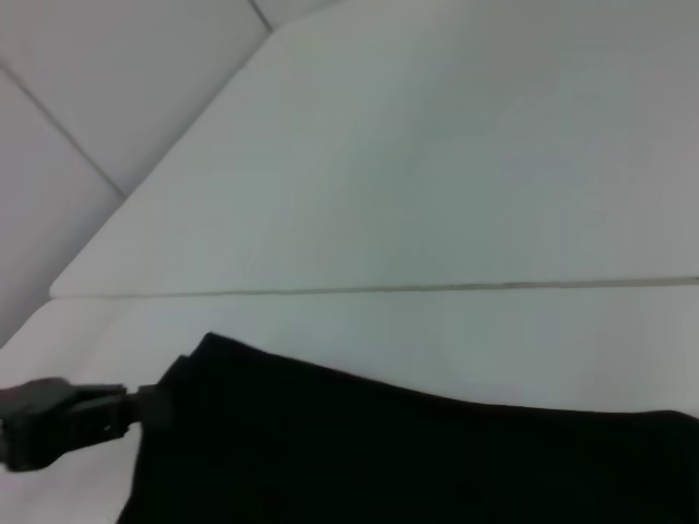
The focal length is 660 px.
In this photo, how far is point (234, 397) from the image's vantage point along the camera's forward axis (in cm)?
45.3

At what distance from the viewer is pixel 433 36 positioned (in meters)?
0.73

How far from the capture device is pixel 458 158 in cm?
52.9

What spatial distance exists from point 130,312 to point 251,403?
0.24 metres

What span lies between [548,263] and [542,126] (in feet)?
0.50

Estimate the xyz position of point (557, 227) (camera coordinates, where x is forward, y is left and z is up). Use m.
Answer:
(0.414, -0.126, 0.023)

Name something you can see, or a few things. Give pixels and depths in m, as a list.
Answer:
- shirt (415, 460): 0.340 m

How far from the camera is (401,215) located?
0.51m

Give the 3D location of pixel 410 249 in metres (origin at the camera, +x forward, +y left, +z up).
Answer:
(0.475, -0.039, 0.011)

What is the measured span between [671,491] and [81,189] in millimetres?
772

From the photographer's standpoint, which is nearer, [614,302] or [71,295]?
[614,302]

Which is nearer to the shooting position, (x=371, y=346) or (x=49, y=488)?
(x=371, y=346)

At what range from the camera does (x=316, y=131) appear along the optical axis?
0.71 metres

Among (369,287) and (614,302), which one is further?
(369,287)

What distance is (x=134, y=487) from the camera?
1.428 ft

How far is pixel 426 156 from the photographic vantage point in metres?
0.56

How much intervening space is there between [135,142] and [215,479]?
24.28 inches

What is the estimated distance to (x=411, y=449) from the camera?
0.35 metres
